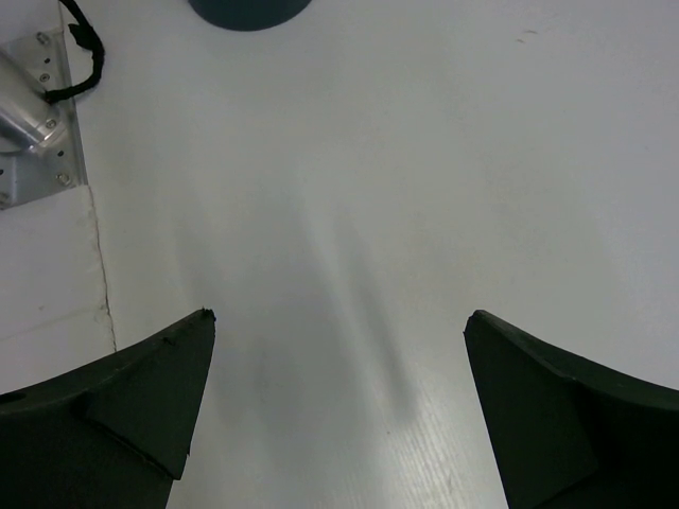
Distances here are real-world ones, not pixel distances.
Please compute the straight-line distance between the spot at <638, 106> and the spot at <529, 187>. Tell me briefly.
About 0.144 meters, straight-line.

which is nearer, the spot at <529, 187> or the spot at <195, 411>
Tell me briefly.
It's the spot at <195, 411>.

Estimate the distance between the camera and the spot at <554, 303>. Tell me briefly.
0.351 meters.

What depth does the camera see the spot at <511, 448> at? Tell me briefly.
That's 0.110 meters.

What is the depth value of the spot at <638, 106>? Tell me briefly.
Somewhere near 0.404 meters.

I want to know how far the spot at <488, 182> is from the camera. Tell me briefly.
Looks like 0.386 meters.

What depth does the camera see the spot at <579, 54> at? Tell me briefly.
Looks like 0.424 meters.

